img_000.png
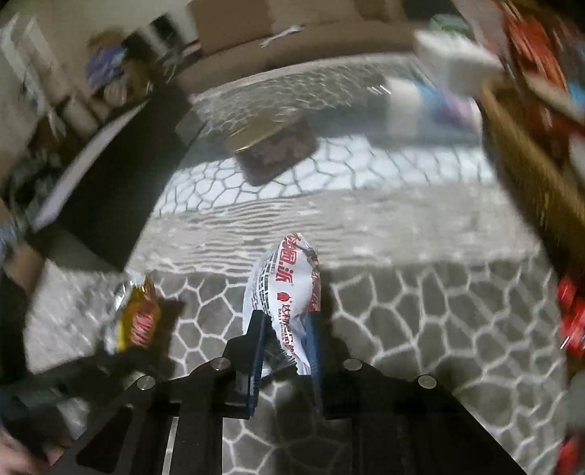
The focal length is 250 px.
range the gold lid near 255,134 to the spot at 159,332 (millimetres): 220
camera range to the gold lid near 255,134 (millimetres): 243
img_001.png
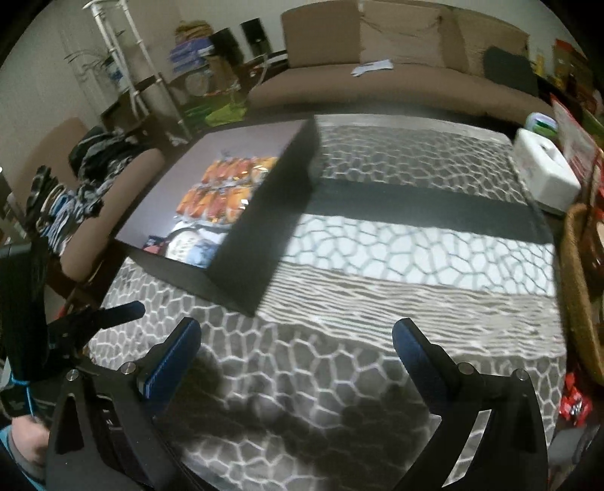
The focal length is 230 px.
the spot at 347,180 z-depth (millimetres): 398
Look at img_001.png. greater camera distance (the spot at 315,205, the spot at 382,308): spot at 315,205
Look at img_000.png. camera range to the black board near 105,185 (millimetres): 229
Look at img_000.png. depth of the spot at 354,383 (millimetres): 70
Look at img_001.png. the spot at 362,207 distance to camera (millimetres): 351
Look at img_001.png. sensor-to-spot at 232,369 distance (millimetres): 251
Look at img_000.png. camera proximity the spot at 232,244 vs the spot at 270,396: spot at 270,396
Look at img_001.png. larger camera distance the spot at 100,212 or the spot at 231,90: spot at 231,90
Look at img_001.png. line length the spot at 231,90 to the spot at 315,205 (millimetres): 1279
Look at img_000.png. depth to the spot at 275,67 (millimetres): 911
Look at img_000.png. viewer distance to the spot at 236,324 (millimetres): 181
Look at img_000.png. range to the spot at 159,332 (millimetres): 194
